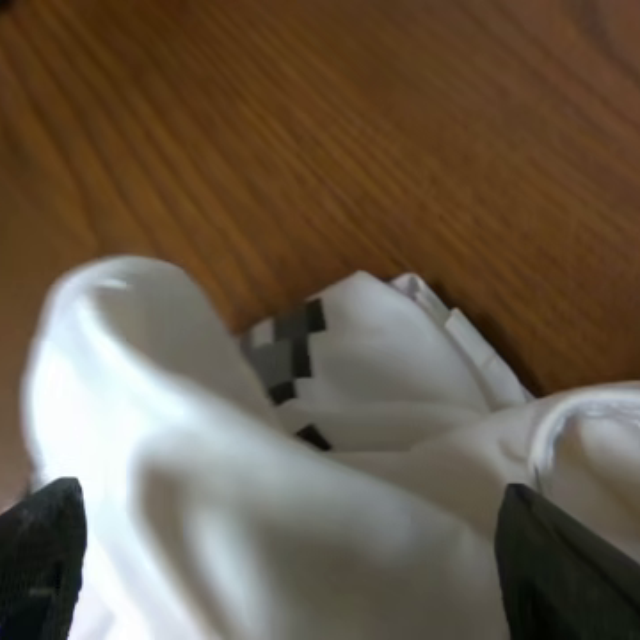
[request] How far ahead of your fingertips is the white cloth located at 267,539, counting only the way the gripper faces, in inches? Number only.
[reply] 2.6
